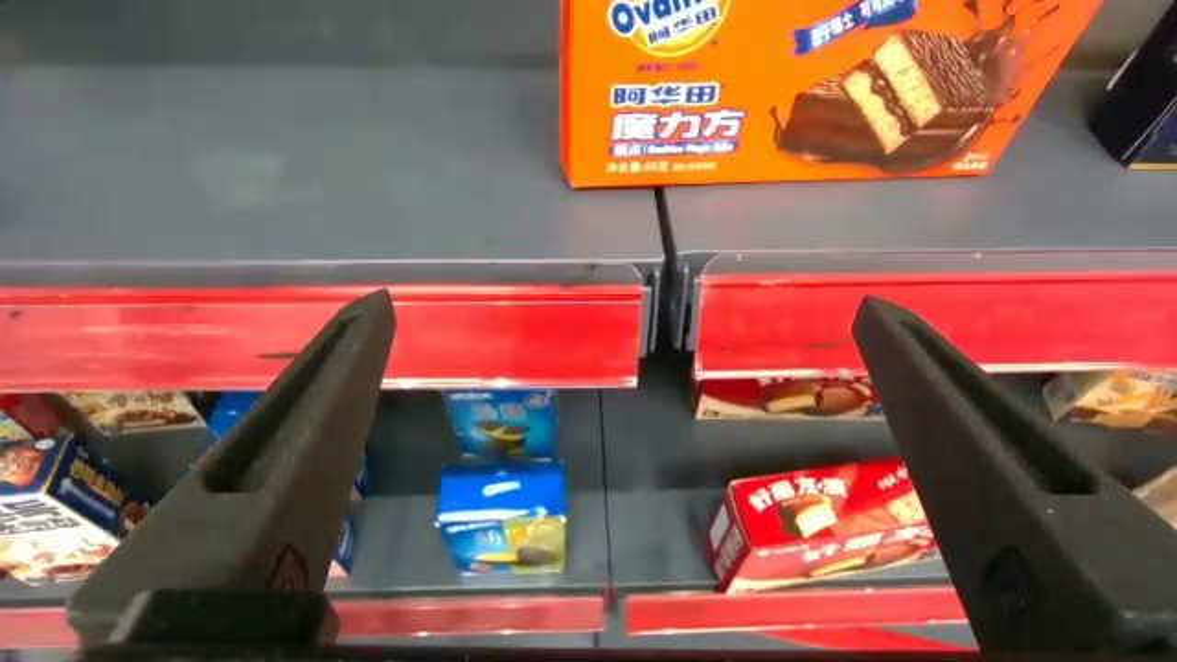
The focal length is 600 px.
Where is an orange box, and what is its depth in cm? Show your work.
Position in the image: (725, 91)
Endpoints: (561, 93), (1039, 93)
Size in pixels = 1039 - 561 = 478 px
Real size ~ 17.3 cm
Distance from the camera = focal length * real size / size in pixels = 600 * 17.3 / 478 = 21.7 cm
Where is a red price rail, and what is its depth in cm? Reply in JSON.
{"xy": [1023, 254], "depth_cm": 21.7}
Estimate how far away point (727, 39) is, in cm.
19.5
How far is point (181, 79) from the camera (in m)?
0.29
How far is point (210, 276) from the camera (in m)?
0.21
